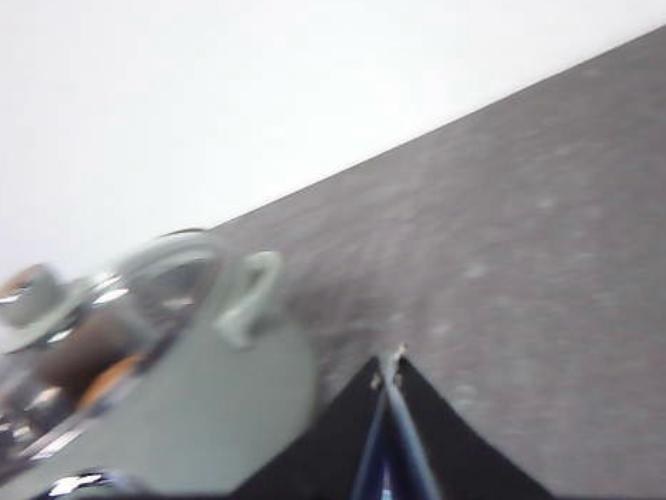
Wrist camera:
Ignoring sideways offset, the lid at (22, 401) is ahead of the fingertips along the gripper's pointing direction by 28.8 cm.
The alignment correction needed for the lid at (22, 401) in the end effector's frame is 26.9 cm to the left and 20.4 cm down.
